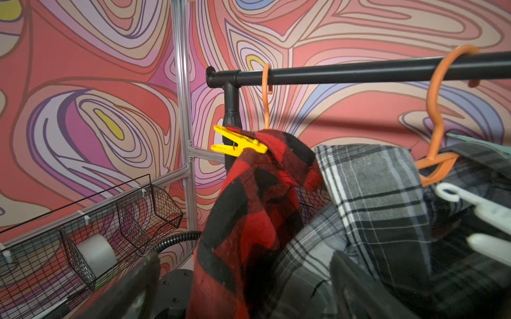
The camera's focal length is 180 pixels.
Aligning the TCP with the grey plaid shirt seen at (384, 215) requires a shift to the right.
Lining my fingers up with the yellow clothespin seen at (245, 142) takes a sideways move of 3 millimeters to the left.
